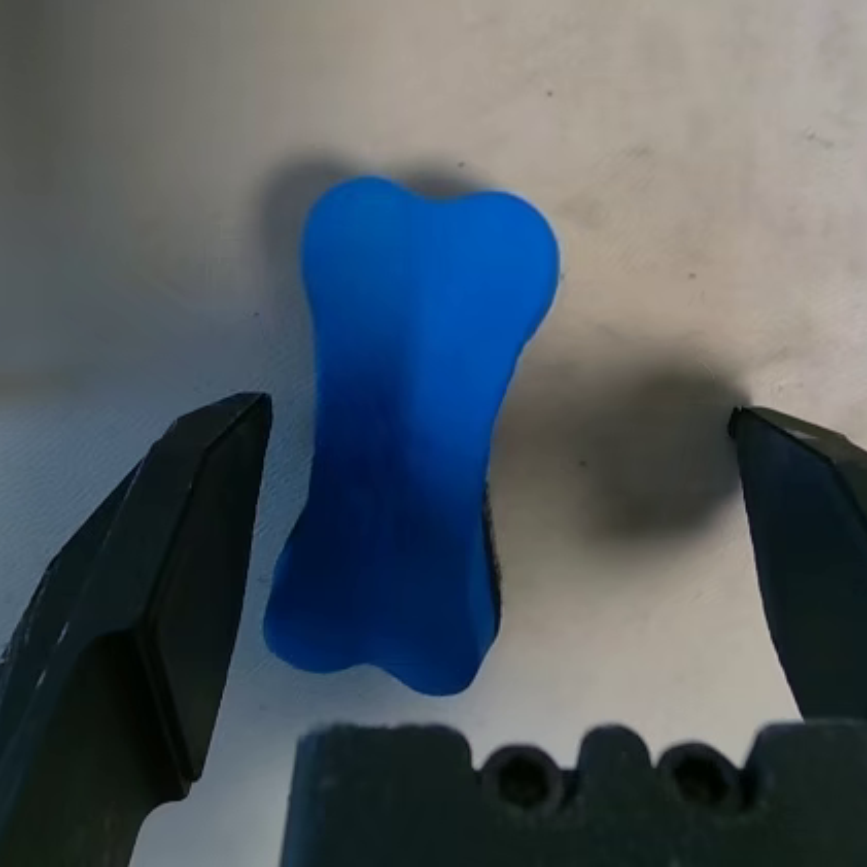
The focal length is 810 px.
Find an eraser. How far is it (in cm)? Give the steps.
Pixel: (410, 431)
Opposite edges: (379, 668), (437, 198)
Size in the image = sqrt((437 - 379)**2 + (668 - 198)**2) = 474 px
Actual size ~ 7.8 cm
Depth = focal length * actual size / size in the image = 810 * 7.8 / 474 = 13.3 cm
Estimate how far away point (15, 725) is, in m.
0.066
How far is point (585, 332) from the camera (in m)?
0.144
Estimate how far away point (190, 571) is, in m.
0.089
